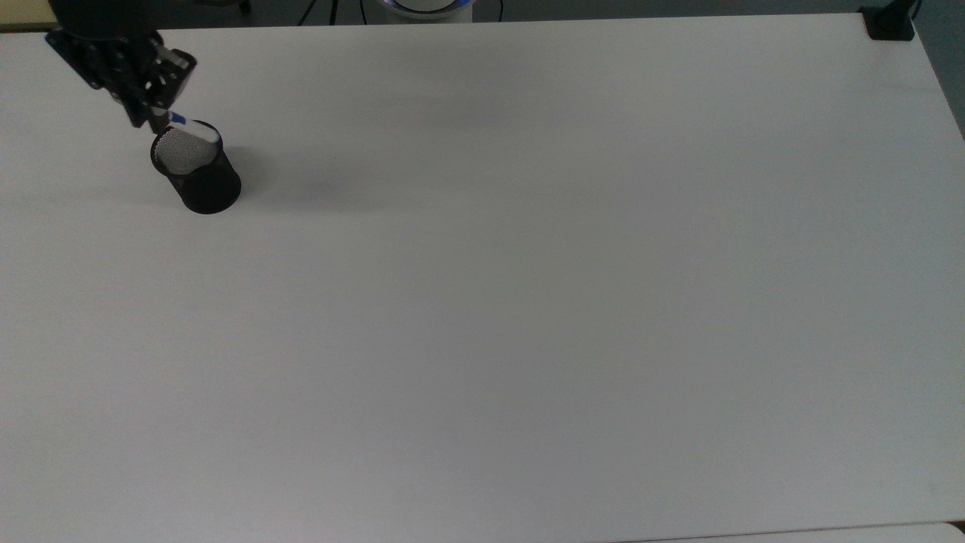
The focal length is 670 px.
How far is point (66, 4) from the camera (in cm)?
51.3
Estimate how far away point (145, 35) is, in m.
0.561
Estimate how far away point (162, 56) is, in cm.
57.8
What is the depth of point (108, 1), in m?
0.518
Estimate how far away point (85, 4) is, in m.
0.513
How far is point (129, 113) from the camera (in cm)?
64.4
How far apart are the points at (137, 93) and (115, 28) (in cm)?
8.7
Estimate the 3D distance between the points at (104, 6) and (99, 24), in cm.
1.6
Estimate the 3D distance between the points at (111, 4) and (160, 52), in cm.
6.0
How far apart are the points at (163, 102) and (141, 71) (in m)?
0.033
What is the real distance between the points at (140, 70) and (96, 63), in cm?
3.8
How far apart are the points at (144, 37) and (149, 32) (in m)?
0.007
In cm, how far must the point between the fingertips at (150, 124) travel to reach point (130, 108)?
2.9
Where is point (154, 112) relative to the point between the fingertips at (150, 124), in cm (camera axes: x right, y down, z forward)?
1.7, -0.5, -2.8
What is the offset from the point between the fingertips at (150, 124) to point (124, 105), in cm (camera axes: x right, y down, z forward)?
-0.9, -1.1, -3.1
